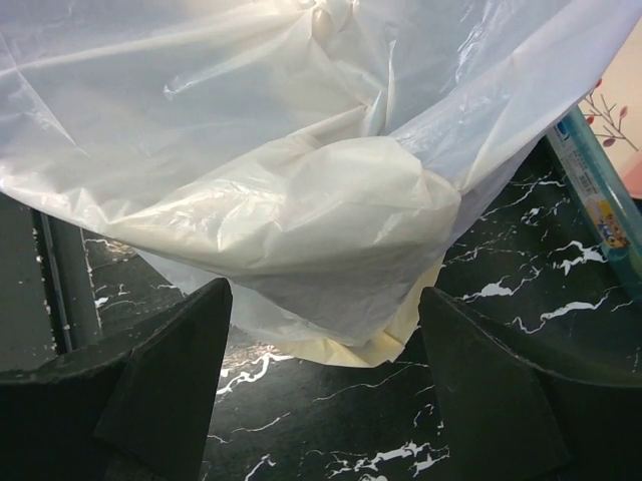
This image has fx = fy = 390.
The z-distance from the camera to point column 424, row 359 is 347 mm.
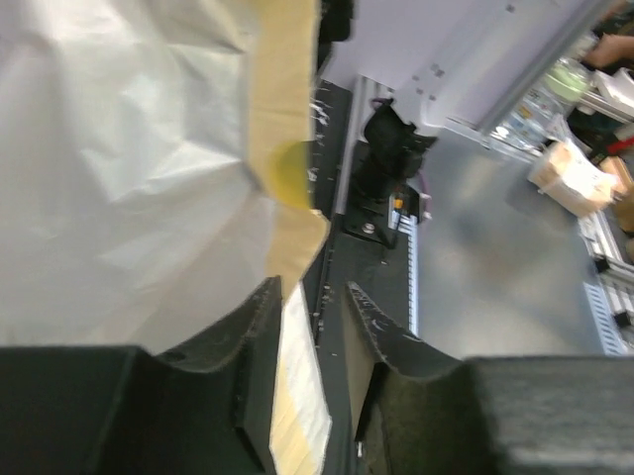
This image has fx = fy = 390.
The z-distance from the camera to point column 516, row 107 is 781 mm.
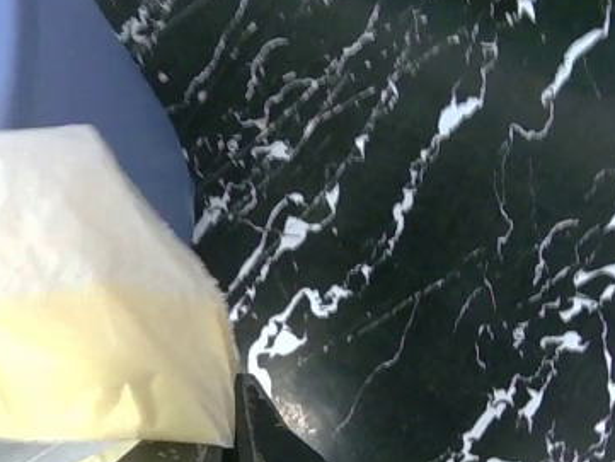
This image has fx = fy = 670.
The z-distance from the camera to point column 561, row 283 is 372 mm.
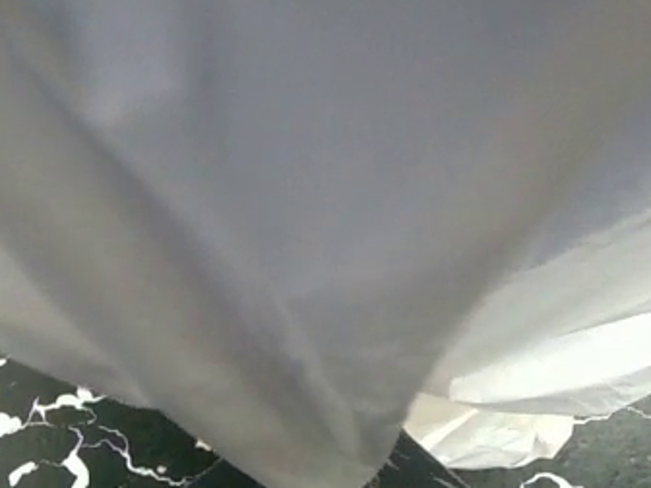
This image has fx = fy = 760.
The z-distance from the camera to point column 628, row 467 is 256 mm.
